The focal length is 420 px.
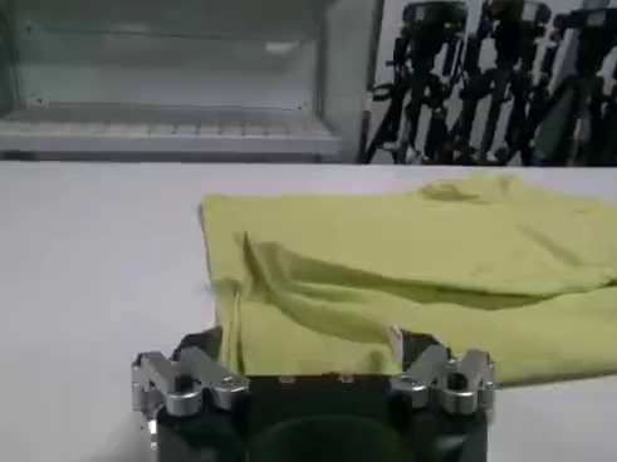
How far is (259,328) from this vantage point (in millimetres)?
261

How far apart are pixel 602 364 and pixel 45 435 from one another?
1.003 ft

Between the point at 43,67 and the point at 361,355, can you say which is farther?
the point at 43,67

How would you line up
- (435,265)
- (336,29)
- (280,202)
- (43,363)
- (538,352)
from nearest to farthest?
(43,363), (538,352), (435,265), (280,202), (336,29)

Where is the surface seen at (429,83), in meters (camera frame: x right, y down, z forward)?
(0.316, -0.389, 1.118)

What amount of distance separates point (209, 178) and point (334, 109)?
66.8 centimetres

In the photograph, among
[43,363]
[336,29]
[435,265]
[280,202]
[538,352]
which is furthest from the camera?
[336,29]

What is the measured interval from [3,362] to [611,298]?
1.349ft

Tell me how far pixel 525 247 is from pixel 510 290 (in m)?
0.110

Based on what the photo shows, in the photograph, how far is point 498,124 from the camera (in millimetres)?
1393

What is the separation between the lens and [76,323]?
25.2 centimetres

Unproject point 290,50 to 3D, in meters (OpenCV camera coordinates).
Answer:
(-0.057, -0.558, 1.288)

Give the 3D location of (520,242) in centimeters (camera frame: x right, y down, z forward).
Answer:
(20.7, 1.2, 41.7)

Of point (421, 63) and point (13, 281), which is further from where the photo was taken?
point (421, 63)

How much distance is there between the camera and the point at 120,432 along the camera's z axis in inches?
7.34

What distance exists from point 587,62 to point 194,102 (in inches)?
46.96

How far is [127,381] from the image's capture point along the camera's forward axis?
0.704 ft

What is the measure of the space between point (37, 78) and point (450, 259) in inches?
51.46

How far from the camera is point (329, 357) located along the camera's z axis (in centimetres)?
24.5

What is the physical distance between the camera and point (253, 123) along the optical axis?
1164mm

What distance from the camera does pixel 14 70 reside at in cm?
114.1

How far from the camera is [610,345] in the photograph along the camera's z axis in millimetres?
271
